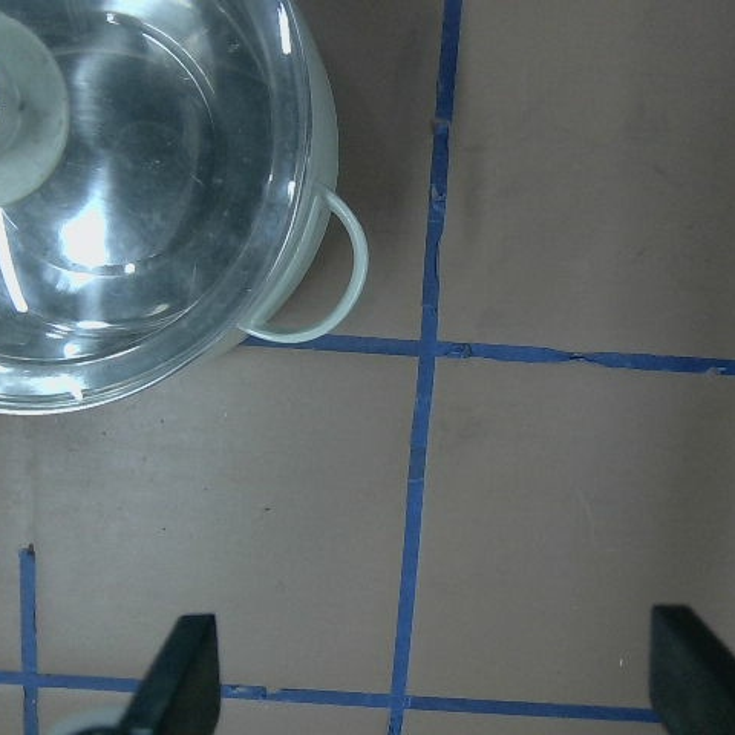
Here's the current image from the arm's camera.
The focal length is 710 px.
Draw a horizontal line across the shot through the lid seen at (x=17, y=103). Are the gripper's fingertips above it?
no

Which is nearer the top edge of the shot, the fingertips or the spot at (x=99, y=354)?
the spot at (x=99, y=354)

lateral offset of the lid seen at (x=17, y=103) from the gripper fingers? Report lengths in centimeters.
left by 13.6 centimetres

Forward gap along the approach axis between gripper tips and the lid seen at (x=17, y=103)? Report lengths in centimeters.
9.7 centimetres

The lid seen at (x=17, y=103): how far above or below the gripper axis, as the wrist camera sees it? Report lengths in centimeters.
up by 14.2 centimetres

